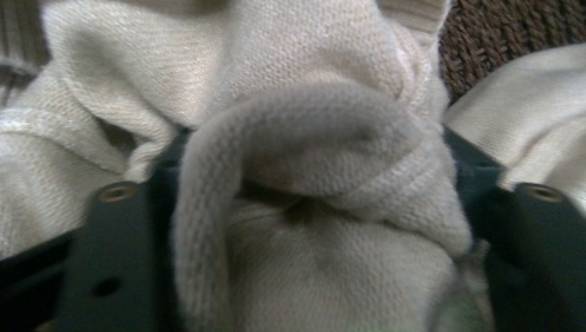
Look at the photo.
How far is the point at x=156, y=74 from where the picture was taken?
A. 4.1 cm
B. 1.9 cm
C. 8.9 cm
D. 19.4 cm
C. 8.9 cm
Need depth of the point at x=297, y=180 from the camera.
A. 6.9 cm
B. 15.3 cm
A. 6.9 cm
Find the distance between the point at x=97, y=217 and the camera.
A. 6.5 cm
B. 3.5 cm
A. 6.5 cm
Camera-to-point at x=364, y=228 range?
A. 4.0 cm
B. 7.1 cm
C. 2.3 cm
B. 7.1 cm
